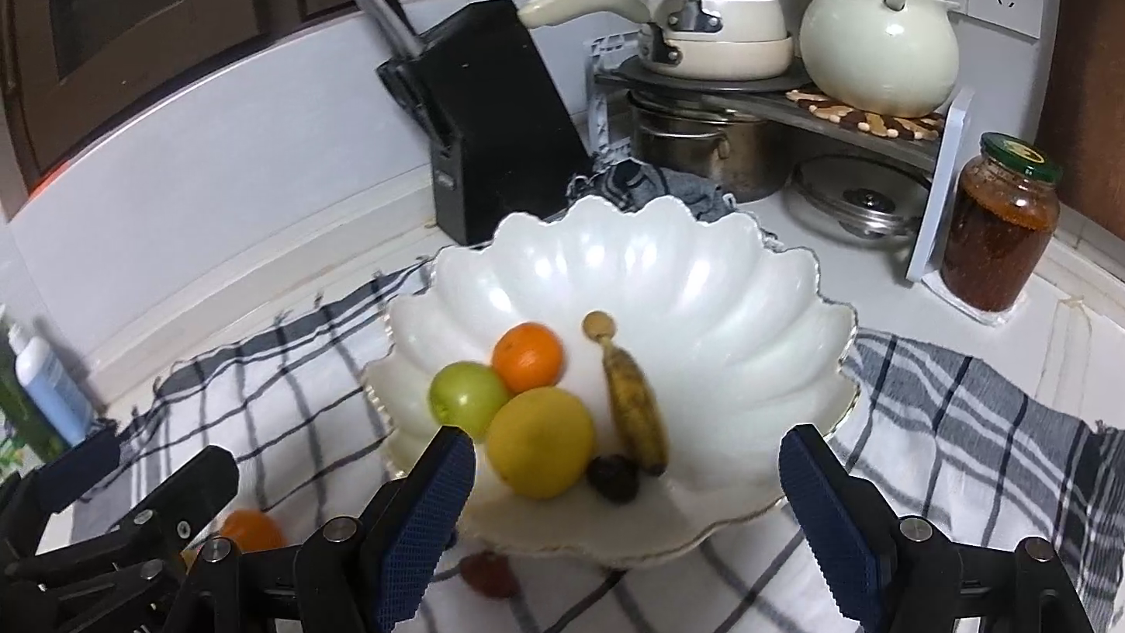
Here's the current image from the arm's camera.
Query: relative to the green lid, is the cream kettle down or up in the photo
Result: Up.
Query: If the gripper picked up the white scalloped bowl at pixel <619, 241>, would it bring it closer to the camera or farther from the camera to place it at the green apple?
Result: Closer.
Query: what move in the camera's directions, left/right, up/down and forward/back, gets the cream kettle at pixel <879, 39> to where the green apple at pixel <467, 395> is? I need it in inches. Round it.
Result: 12 in to the left, 11 in down and 3 in back.
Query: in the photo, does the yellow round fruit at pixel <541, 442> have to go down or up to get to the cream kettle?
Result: Up.
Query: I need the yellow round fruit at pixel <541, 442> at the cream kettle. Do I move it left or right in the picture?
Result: Right.
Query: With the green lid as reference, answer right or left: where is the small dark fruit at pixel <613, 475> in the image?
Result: Left.
